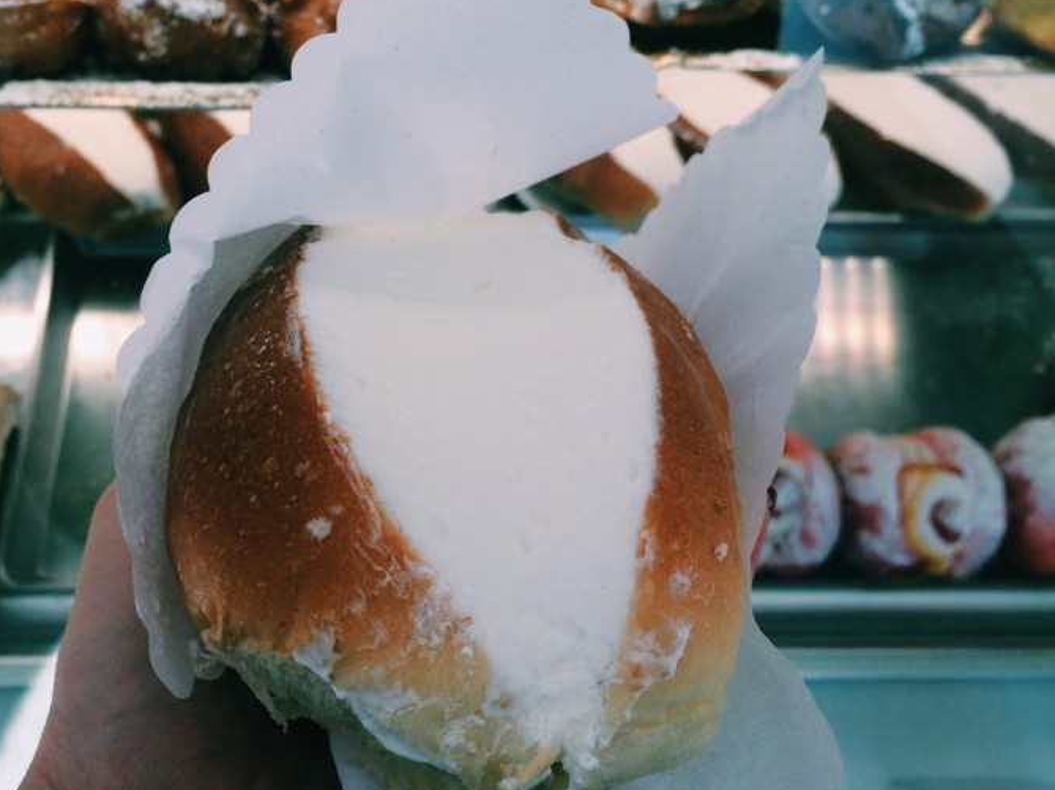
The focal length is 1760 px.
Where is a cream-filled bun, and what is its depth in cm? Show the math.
Location: (462, 508)
Edge pixels: (268, 260), (666, 765)
Apparent size = sqrt((666 - 268)^2 + (765 - 260)^2) = 643 px
Physical size: about 9.8 cm
Distance = focal length * physical size / apparent size = 1760 * 9.8 / 643 = 26.8 cm
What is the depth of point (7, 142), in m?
0.464
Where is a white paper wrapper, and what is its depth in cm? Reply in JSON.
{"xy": [715, 245], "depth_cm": 32.3}
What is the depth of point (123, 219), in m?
0.469
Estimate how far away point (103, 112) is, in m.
0.471
